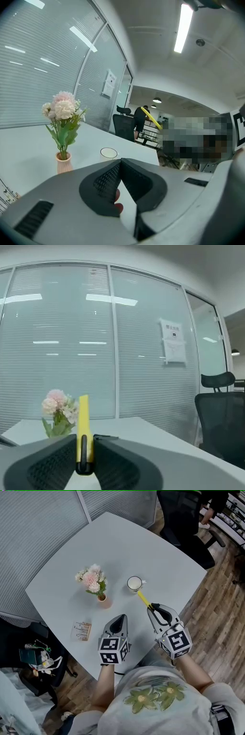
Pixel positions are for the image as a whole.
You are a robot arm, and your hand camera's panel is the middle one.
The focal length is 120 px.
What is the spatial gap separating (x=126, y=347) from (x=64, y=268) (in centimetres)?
109.7

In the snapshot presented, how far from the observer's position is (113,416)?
3.273ft

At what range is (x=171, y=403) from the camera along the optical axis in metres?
1.27

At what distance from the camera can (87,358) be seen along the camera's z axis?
38.32 inches

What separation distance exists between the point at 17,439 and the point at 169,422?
137.0 cm

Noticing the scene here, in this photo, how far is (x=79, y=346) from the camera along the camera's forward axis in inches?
37.67

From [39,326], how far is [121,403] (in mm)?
1010

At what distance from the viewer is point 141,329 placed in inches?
48.14

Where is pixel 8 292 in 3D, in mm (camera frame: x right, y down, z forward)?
(-1088, -828, 741)

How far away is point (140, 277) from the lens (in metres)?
1.36

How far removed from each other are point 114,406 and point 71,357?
0.57m

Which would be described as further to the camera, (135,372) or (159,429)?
(135,372)

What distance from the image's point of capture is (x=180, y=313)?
149.7cm

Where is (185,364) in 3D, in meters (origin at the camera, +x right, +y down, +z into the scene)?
(0.737, -0.041, 1.407)

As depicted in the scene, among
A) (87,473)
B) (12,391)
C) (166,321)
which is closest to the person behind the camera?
(87,473)

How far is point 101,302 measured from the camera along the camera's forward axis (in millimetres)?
1091

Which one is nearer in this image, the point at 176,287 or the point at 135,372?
the point at 135,372
